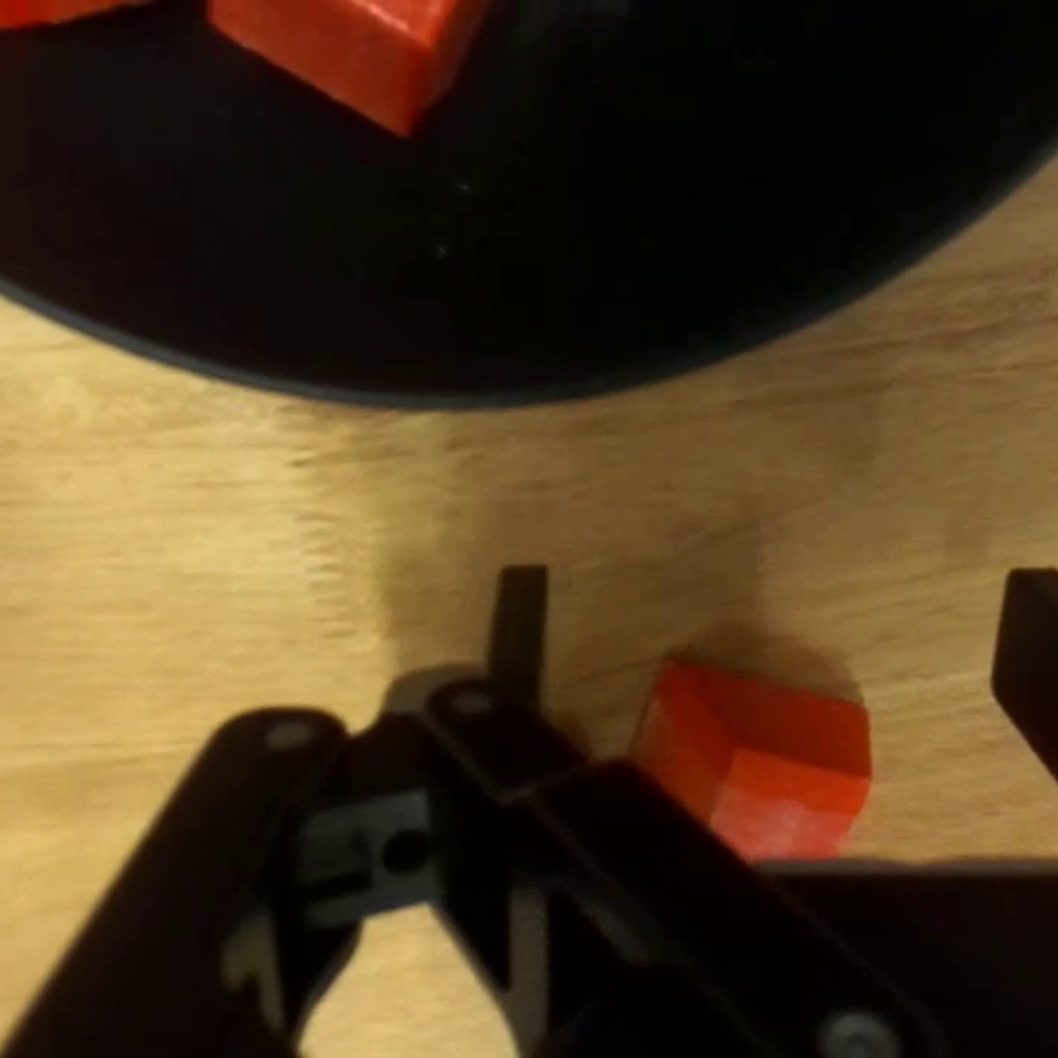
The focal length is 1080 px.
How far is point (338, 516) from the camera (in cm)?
18.6
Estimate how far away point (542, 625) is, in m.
0.141
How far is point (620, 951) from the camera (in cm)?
8.3
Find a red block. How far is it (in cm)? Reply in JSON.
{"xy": [767, 778], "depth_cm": 17.2}
